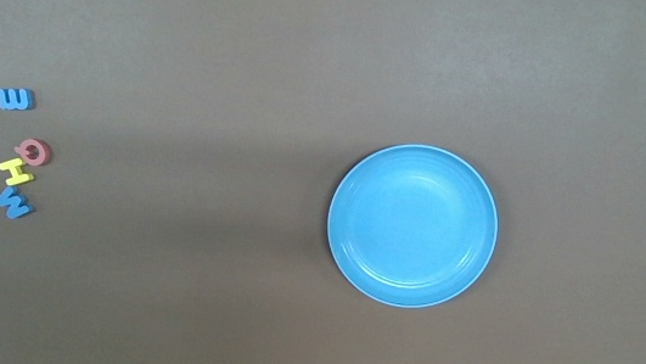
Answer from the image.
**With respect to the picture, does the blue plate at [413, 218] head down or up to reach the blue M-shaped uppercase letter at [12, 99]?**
up

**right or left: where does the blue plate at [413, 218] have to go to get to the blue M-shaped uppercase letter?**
left

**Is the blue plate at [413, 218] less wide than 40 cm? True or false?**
true

